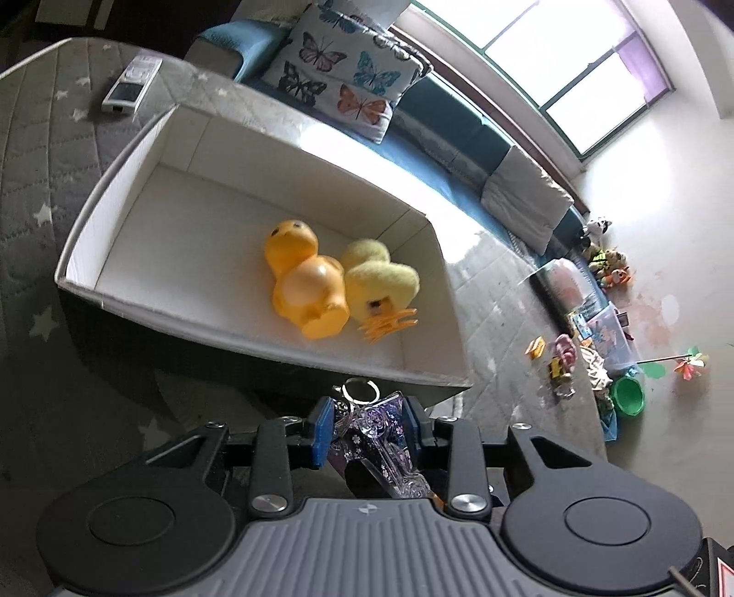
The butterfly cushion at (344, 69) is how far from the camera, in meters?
about 1.150m

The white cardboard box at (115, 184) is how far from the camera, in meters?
about 0.145m

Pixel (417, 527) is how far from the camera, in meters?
about 0.056m

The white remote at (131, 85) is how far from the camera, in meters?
about 0.247m

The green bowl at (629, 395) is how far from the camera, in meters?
about 1.535m

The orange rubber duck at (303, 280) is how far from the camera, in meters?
about 0.227m

